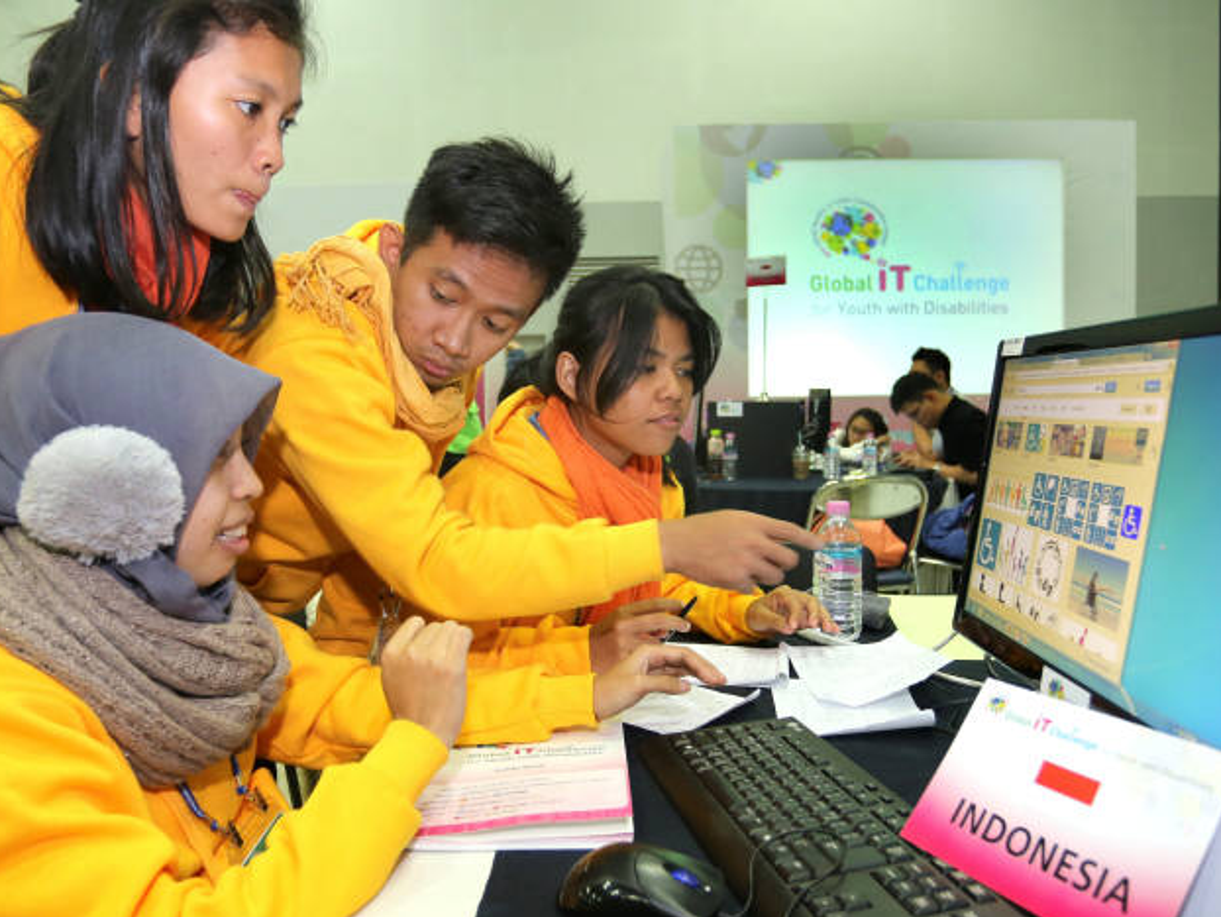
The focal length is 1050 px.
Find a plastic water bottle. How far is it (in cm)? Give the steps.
Position in the image: (841, 570)
Opposite edges: (835, 499), (850, 639)
Apparent size = sqrt((850 - 835)**2 + (639 - 499)**2) = 141 px
Physical size ~ 20.4 cm
Depth = focal length * physical size / apparent size = 1050 * 20.4 / 141 = 151.9 cm
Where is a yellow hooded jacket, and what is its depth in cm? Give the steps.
Position in the image: (389, 487)
Opposite edges: (236, 338), (542, 613)
Apparent size = sqrt((542 - 236)**2 + (613 - 338)**2) = 411 px
Physical size ~ 43.2 cm
Depth = focal length * physical size / apparent size = 1050 * 43.2 / 411 = 110.4 cm
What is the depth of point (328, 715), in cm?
106.7
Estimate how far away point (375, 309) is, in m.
1.224
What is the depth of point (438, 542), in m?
1.101
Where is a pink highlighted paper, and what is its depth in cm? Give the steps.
Position in the image: (534, 788)
Opposite edges: (417, 804), (629, 776)
Apparent size = sqrt((629 - 417)**2 + (804 - 776)**2) = 214 px
Physical size ~ 18.6 cm
Depth = focal length * physical size / apparent size = 1050 * 18.6 / 214 = 91.3 cm
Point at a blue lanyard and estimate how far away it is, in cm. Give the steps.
Position in the image: (207, 815)
Opposite edges: (216, 833), (230, 755)
Apparent size = sqrt((230 - 216)**2 + (833 - 755)**2) = 79 px
Physical size ~ 7.3 cm
Depth = focal length * physical size / apparent size = 1050 * 7.3 / 79 = 97.0 cm
